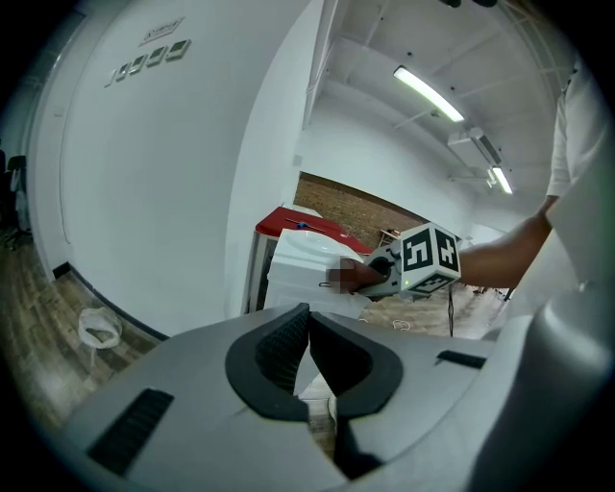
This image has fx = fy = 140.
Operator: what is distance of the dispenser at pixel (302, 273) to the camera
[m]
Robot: 0.316 m
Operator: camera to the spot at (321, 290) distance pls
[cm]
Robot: 33.5 cm
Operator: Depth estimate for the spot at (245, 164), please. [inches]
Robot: 15.6 in
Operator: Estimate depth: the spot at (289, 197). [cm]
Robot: 269.0 cm
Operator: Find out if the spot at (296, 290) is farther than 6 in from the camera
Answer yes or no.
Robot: Yes
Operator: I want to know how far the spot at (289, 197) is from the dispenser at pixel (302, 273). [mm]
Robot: 2571 mm
